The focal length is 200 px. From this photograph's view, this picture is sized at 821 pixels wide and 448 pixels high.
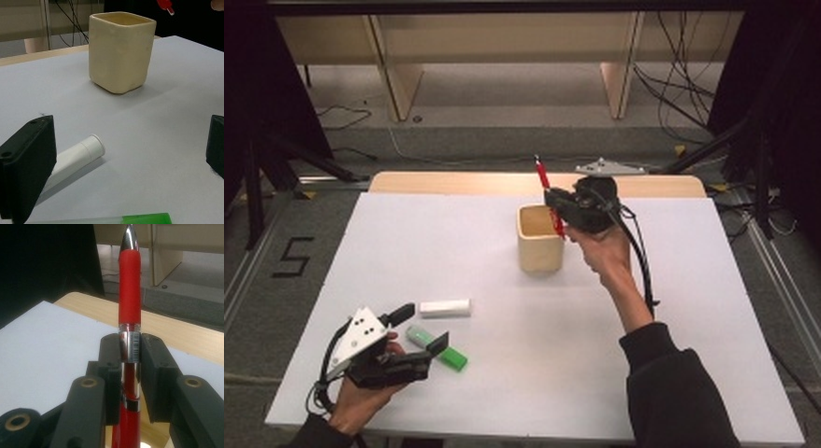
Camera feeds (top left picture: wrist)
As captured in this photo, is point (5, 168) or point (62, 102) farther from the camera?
point (62, 102)

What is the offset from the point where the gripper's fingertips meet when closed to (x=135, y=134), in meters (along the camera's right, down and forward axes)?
(0.020, 0.021, 0.152)

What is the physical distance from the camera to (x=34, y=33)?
1602mm

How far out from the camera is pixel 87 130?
0.264 metres

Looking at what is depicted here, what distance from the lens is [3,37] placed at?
1.492m

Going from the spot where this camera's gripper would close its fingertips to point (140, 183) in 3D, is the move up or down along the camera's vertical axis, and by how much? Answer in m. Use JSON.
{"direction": "down", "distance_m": 0.065}

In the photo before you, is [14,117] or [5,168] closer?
[5,168]

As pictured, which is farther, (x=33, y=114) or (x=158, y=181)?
(x=33, y=114)

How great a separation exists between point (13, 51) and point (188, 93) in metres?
2.096

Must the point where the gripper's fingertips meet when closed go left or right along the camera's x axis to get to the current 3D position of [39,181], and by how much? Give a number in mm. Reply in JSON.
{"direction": "left", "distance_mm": 40}

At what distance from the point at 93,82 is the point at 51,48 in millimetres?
1551

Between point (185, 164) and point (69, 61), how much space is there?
32.8 cm

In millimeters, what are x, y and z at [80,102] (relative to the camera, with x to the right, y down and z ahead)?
(-48, -15, 317)

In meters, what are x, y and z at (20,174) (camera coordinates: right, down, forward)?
(-0.029, 0.020, 0.064)

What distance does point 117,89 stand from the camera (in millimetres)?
322

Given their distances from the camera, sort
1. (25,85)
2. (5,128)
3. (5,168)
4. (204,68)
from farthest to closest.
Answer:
(204,68) → (25,85) → (5,128) → (5,168)

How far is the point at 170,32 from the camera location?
4.138 feet

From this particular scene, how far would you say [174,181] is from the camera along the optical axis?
0.687 ft

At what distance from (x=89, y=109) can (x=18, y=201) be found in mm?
238

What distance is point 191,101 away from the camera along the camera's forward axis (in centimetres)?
34.3

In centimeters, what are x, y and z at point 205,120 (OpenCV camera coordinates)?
(14.2, 1.2, 30.3)

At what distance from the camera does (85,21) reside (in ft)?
5.860

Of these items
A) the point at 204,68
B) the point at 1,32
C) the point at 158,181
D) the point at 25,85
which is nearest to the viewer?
the point at 158,181

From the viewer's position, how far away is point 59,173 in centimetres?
18.7

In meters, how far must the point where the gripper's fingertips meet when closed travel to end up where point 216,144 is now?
0.043

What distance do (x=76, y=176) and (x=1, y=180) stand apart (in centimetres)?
14.8

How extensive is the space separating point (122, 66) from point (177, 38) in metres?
0.454
